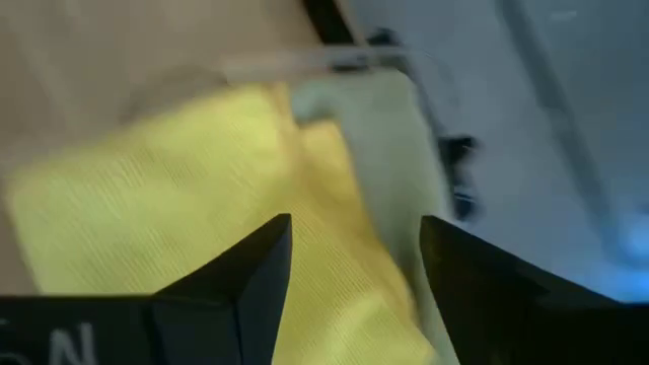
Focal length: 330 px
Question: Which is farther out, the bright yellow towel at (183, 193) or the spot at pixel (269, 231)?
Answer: bright yellow towel at (183, 193)

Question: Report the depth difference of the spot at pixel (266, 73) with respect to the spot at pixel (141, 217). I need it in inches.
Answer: 4.5

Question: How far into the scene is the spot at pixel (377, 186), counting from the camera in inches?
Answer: 8.2

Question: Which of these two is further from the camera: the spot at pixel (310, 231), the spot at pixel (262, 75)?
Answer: spot at pixel (262, 75)

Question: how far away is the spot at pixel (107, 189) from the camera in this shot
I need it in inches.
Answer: 5.7

